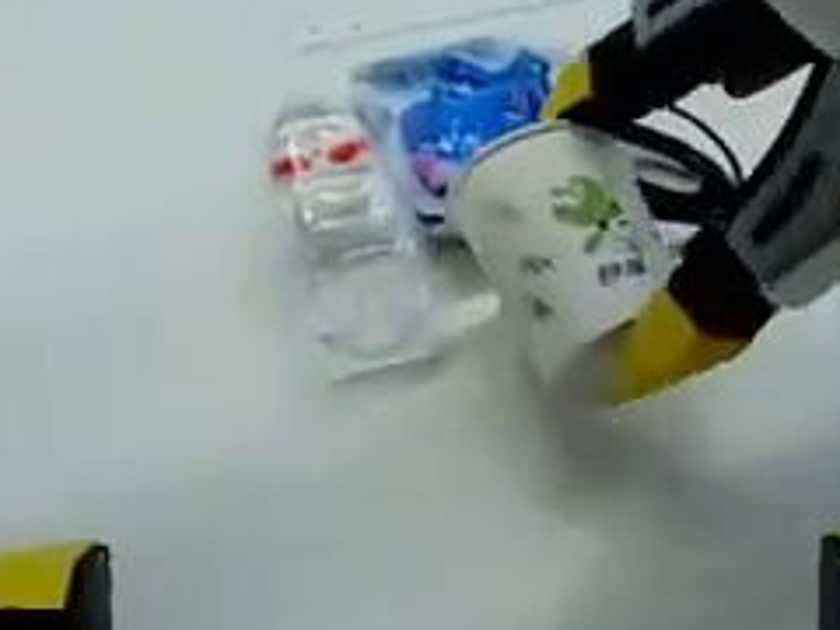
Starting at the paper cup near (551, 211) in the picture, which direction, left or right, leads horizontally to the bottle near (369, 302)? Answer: Left.
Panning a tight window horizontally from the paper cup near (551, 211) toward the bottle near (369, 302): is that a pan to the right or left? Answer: Left.
